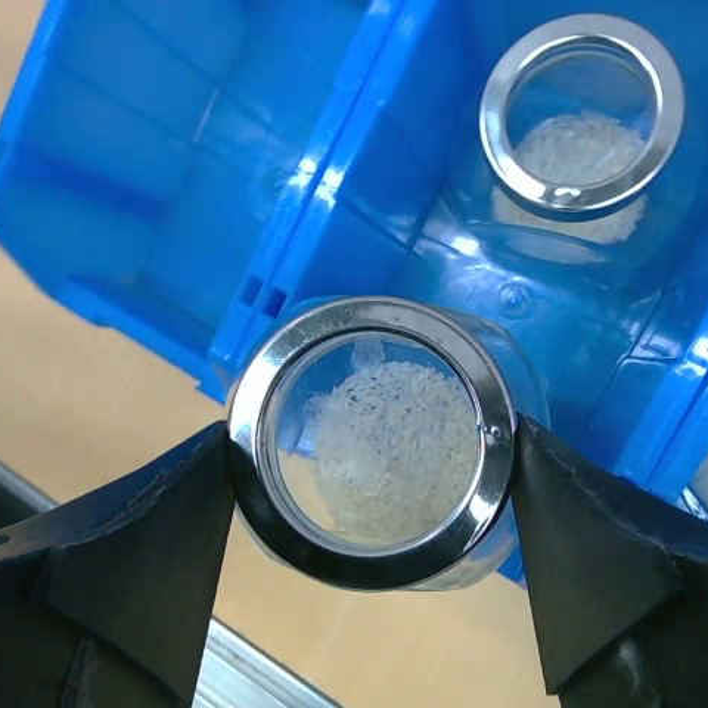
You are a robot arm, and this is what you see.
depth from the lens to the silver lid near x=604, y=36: 20 centimeters.
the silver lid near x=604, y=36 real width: 7 centimeters.
